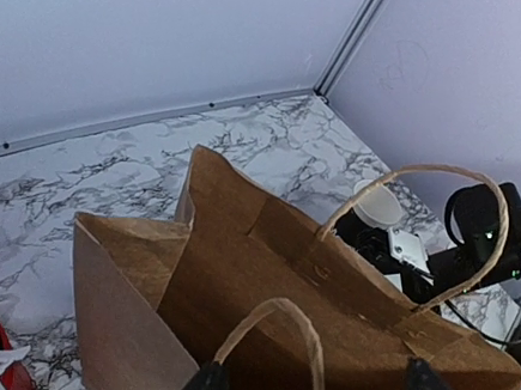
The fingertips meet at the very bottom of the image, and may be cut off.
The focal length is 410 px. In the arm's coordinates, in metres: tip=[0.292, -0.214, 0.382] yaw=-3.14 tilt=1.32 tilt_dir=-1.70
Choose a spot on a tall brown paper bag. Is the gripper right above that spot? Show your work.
Tall brown paper bag: at (131, 340)
Spot straight below the gripper: below the image
Gap right in the image ≈ -0.047 m
Gap up in the image ≈ 0.047 m
Image right, in the arm's axes = (cos(yaw), sin(yaw)) = (cos(-3.14), sin(-3.14)) = (-1.000, -0.002)
Image up, in the arm's axes = (-sin(yaw), cos(yaw)) = (0.002, -1.000)
Move = gap right · image right + gap up · image up = -0.047 · (-1.000, -0.002) + 0.047 · (0.002, -1.000) = (0.047, -0.047) m
New position = tip + move = (0.292, -0.214) + (0.047, -0.047) = (0.339, -0.261) m
Distance to move = √(0.047² + (-0.047)²) = 0.066 m
Lined up (within 0.02 m)? 0.066 ≥ 0.02, so no
